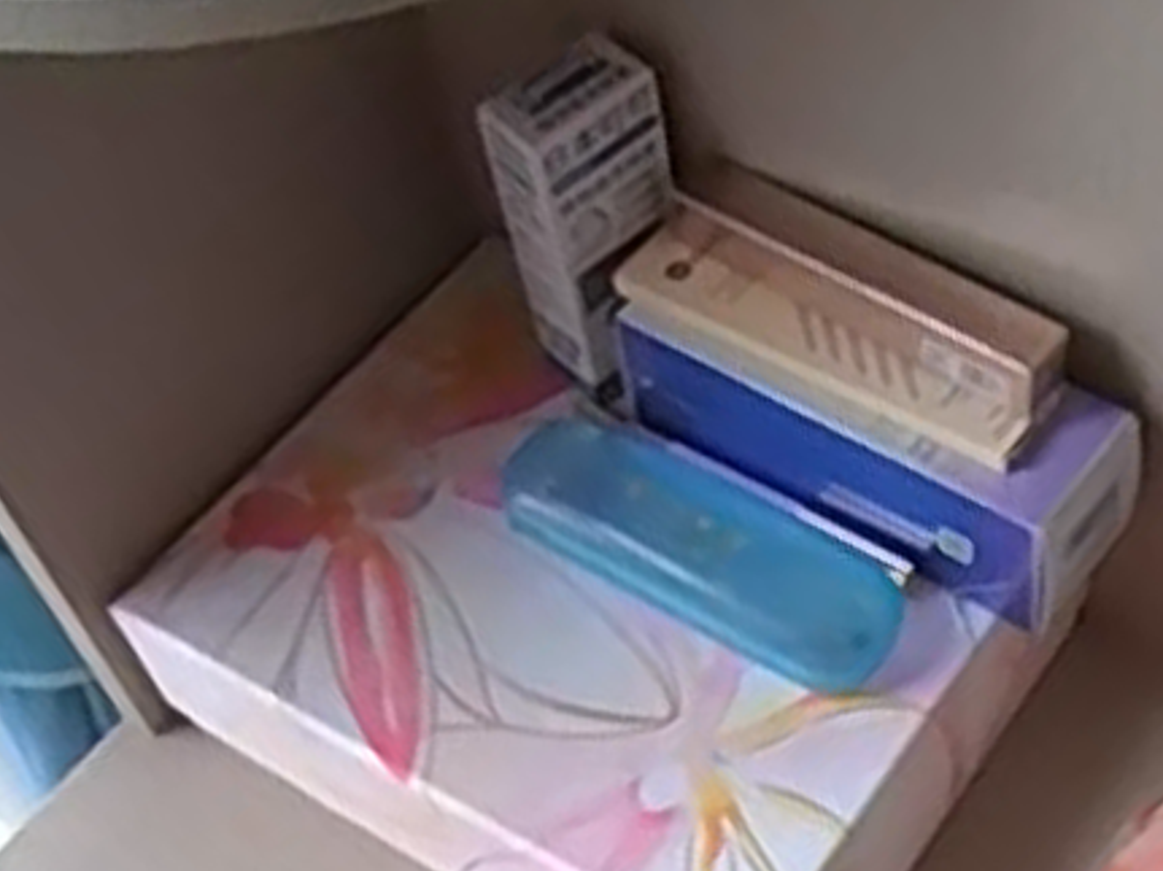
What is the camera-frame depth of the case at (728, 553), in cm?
64.8
